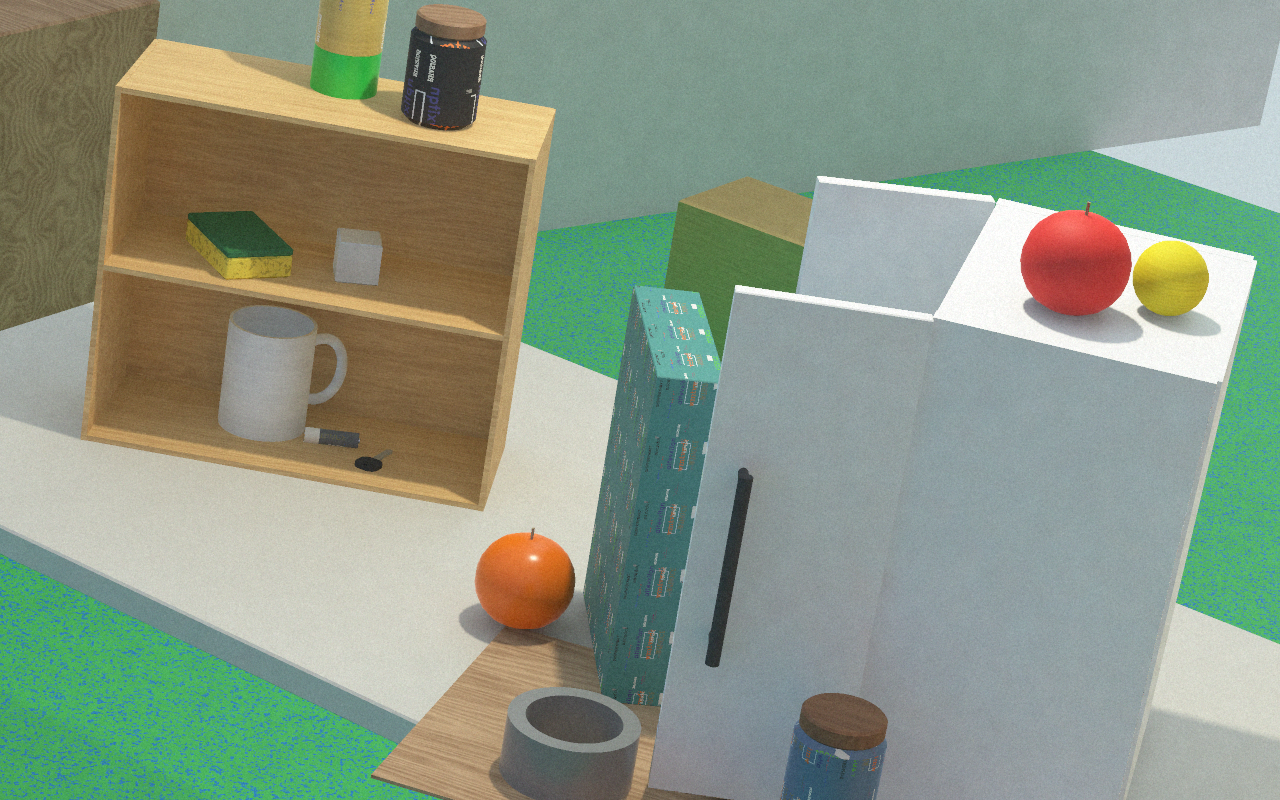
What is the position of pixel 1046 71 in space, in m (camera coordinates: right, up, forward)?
(0.873, 0.706, 7.240)

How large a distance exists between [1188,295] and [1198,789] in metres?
0.47

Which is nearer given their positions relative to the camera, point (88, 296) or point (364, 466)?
point (364, 466)

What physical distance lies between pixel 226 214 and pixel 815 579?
2.622 ft

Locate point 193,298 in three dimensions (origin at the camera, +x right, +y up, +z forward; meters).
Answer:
(-0.416, 0.095, 3.141)

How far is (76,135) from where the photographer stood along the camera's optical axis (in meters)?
5.10

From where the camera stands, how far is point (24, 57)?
16.216ft

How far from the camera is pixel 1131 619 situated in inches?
97.91

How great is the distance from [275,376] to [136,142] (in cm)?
24.5

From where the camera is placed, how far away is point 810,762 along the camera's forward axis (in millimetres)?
2452

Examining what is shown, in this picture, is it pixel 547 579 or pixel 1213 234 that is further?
pixel 1213 234

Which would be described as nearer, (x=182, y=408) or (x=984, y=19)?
(x=182, y=408)

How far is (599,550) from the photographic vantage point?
9.264 ft

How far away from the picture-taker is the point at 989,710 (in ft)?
8.34

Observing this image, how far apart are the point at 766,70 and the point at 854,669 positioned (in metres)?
4.19

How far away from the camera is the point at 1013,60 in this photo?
7.15m

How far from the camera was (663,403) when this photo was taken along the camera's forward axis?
2618mm
